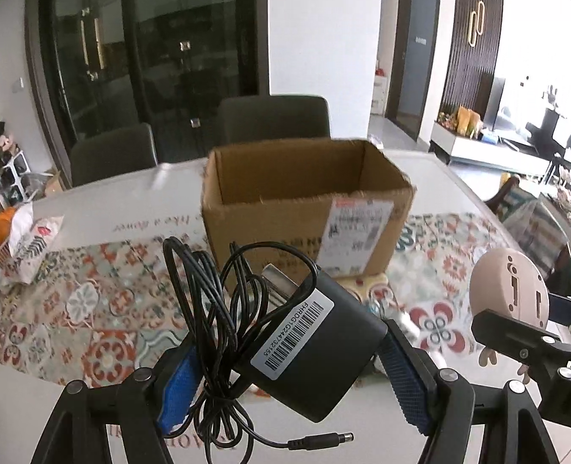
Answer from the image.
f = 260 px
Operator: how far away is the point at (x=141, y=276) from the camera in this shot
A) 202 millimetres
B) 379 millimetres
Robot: B) 379 millimetres
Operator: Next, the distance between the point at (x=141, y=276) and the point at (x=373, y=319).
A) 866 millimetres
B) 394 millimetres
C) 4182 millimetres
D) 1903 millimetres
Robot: B) 394 millimetres
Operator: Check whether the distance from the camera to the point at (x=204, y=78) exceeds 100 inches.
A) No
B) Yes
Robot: A) No
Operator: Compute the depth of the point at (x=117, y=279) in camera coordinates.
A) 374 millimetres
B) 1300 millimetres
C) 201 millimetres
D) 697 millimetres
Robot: A) 374 millimetres
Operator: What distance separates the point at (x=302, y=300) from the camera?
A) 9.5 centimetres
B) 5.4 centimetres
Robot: A) 9.5 centimetres
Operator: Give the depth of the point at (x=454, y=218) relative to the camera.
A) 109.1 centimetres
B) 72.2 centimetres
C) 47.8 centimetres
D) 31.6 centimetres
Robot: C) 47.8 centimetres
